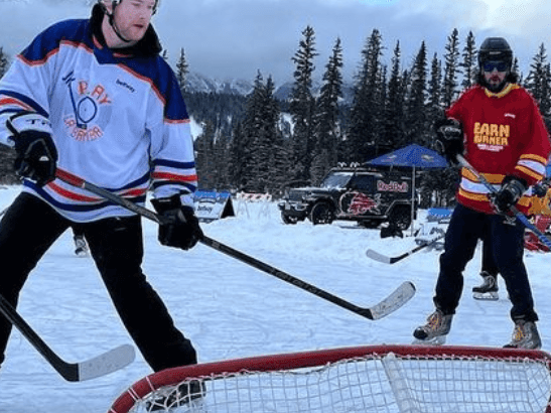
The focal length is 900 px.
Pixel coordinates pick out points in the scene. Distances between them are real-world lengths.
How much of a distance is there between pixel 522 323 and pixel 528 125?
105cm

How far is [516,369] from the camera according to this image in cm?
271

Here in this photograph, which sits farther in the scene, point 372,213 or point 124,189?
point 372,213

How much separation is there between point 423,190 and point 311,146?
667 inches

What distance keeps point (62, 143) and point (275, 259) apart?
25.0 feet

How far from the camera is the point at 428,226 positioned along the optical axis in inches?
589

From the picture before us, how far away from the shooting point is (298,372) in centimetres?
239

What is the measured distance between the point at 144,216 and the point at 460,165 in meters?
2.12

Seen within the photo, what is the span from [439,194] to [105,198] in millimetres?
39573

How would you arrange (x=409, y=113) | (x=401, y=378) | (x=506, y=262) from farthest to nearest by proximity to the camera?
(x=409, y=113)
(x=506, y=262)
(x=401, y=378)

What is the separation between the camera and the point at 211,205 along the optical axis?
19.5 metres

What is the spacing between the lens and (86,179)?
315 centimetres

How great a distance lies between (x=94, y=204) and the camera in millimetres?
3169

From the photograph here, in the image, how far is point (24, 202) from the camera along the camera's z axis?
325cm

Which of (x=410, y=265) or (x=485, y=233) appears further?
(x=410, y=265)

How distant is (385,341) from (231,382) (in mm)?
2510

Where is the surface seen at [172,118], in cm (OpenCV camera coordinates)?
(-35, -31, 323)

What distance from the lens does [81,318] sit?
5.46 meters

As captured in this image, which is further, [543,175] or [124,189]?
[543,175]

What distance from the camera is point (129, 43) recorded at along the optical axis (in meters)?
3.10

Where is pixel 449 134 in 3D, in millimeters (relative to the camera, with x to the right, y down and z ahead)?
(908, -374, 4625)

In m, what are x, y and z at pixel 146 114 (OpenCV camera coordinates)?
(-0.44, -0.32, 3.18)

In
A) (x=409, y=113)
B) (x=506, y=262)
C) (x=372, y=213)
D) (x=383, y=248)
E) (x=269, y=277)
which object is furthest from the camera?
(x=409, y=113)
